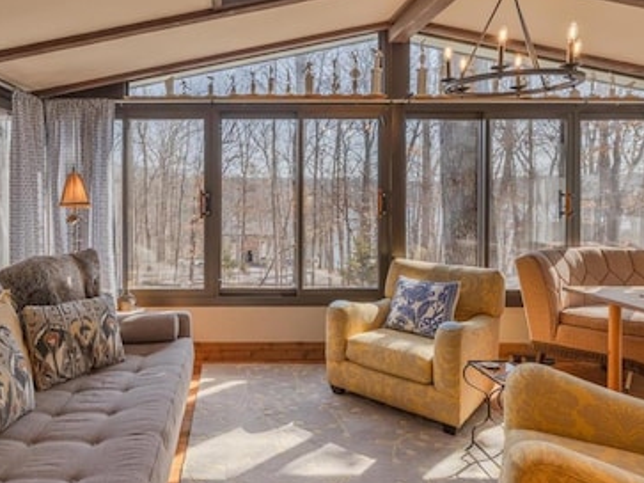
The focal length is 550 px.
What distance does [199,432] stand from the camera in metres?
3.11

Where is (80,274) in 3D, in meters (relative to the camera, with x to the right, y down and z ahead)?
(-1.41, 0.19, 3.05)

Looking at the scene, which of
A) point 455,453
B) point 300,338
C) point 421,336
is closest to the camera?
point 455,453

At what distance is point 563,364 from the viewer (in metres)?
4.56

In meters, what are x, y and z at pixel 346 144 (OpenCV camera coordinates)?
(0.19, -0.82, 4.60)

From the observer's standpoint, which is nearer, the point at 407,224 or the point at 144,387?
the point at 144,387

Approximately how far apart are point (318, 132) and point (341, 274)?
120 cm

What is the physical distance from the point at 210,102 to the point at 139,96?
23.1 inches

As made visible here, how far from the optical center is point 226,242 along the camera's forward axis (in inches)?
177

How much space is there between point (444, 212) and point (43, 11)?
344 centimetres

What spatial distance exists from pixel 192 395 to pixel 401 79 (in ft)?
9.69

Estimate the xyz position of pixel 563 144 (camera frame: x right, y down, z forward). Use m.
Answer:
(1.99, -0.84, 4.90)

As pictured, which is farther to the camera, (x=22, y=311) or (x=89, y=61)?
(x=89, y=61)

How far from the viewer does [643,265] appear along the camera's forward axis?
4.59 metres

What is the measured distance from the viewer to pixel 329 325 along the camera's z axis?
3.75 metres

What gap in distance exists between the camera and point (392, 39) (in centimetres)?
431

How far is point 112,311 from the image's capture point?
9.29ft

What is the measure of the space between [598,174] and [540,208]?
583 mm

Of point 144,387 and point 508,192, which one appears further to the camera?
point 508,192

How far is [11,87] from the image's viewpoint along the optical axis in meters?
3.52

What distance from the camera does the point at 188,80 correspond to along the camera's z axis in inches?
169

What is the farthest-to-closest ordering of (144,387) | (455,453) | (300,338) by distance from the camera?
1. (300,338)
2. (455,453)
3. (144,387)

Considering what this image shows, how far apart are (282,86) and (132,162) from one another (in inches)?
55.3
